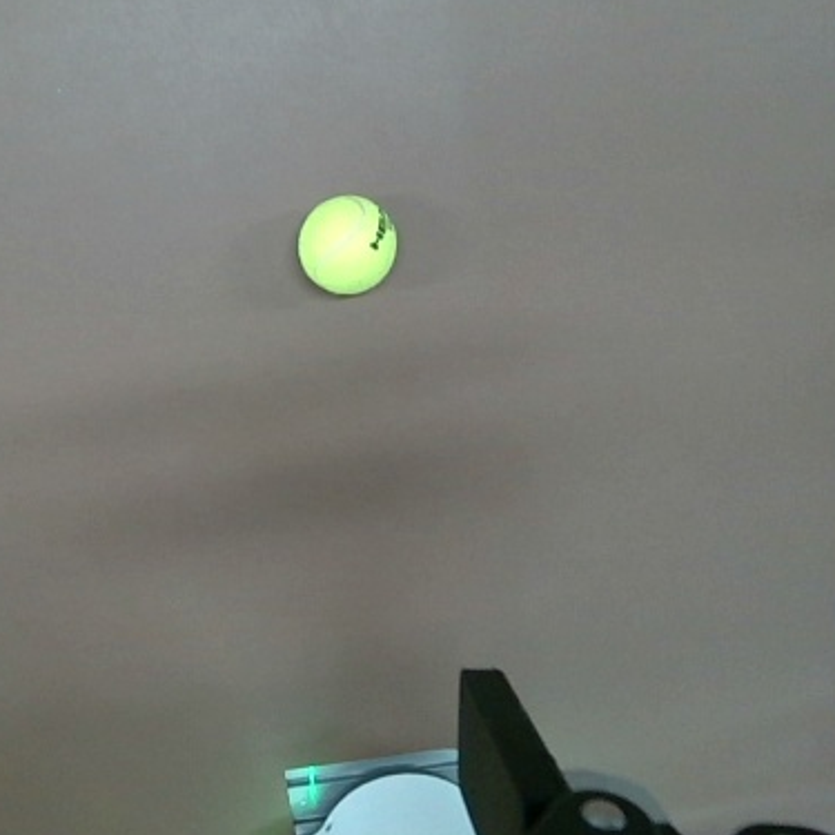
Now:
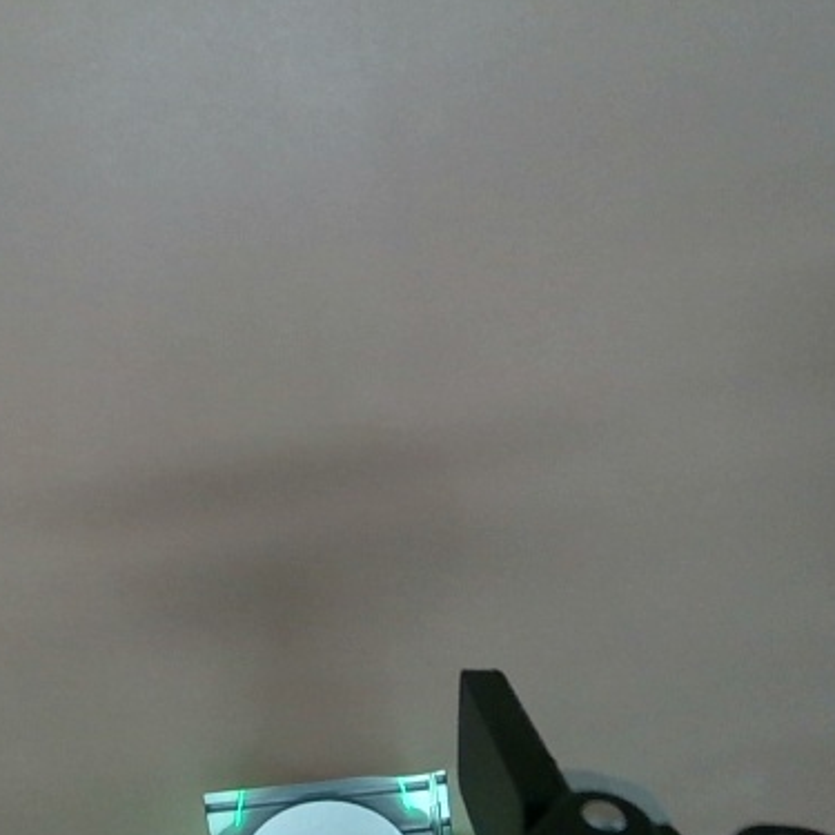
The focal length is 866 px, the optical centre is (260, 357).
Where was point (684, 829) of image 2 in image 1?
on the gripper
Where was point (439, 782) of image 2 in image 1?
out of view
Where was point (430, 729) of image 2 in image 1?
hidden
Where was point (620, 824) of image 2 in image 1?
on the gripper
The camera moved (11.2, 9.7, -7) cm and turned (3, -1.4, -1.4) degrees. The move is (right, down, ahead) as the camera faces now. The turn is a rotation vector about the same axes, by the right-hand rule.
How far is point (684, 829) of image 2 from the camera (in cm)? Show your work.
Match in image 1: it moves with the camera, so can't triangulate
Estimated depth: about 70.9 cm
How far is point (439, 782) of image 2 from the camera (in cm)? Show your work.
Match in image 1: out of view, so can't triangulate
Estimated depth: about 70.9 cm
